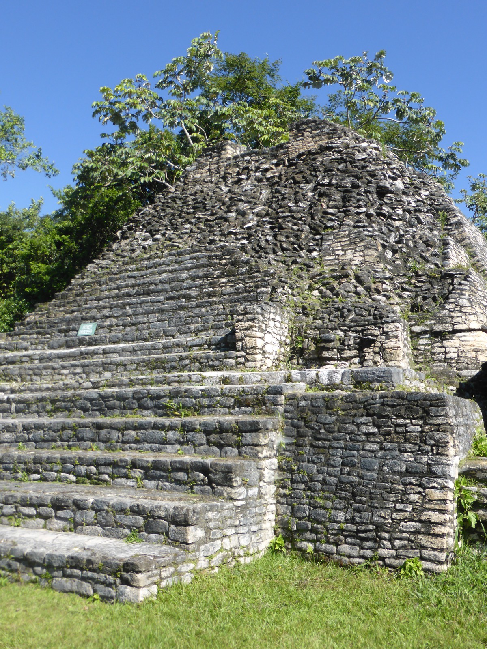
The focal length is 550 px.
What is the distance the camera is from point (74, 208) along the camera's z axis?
20.1 metres

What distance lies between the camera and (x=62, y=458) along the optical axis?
6668 millimetres

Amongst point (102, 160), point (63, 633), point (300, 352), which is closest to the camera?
point (63, 633)

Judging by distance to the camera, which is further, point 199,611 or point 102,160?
point 102,160

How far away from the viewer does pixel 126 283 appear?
1174 centimetres

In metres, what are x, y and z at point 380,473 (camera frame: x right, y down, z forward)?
(1.36, 1.48, 5.52)

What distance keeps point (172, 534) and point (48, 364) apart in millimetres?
5951

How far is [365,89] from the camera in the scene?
2056 cm

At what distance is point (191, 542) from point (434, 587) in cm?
219

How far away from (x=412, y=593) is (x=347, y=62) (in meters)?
20.0

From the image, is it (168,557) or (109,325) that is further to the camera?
(109,325)

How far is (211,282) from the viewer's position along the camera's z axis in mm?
10391

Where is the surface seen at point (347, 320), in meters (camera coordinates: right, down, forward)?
(1.62, -0.07, 8.66)

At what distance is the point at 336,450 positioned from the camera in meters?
5.80

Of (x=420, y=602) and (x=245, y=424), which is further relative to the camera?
(x=245, y=424)

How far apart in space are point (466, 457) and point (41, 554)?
4665 millimetres

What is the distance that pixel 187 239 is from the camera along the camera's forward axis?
1303 cm

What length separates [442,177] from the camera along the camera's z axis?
20984 mm

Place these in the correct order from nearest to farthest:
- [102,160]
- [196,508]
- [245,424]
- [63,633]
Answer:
[63,633], [196,508], [245,424], [102,160]

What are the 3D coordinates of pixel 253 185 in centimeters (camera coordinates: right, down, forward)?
(26, -344, 1373)

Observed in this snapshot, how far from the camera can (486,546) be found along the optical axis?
536cm

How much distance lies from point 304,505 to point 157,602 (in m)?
1.97

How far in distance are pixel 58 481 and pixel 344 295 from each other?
534cm
